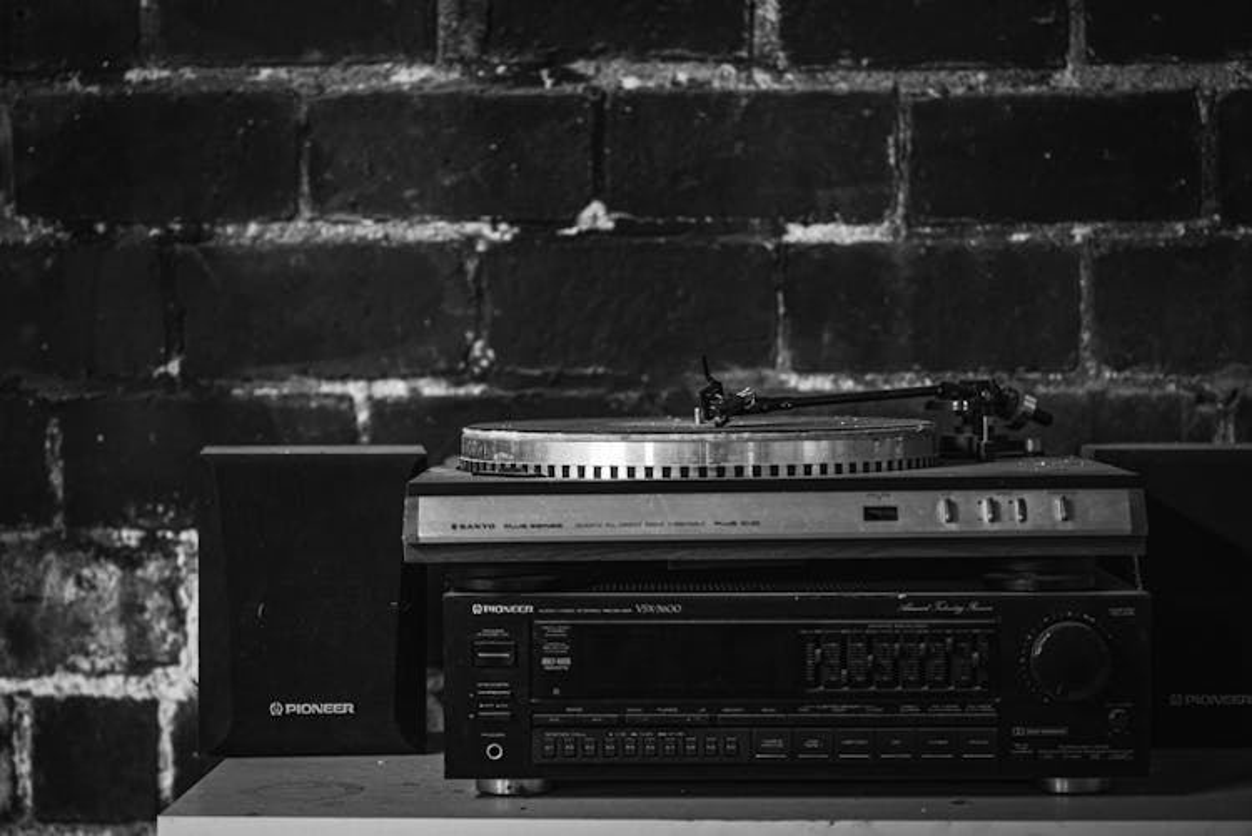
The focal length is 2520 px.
Of the metal platter at pixel (698, 446) and pixel (1024, 349), the one nearer the lens is the metal platter at pixel (698, 446).
As far as I can tell, the pioneer receiver is 1.6m from the camera.
The depth of pixel (166, 64) minus the depth of the receiver foot at pixel (511, 786) comes out to 0.3m.
Taking depth into account, pixel (563, 60) and the receiver foot at pixel (511, 786) are 0.6m apart.
Measured point to point, pixel (1024, 349) and the pioneer receiver at pixel (795, 681) are 0.5m apart.
In this image, the depth of pixel (820, 151) is roughly 1.9m.
From where the picture was taken, pixel (563, 60) is about 1.9m away.
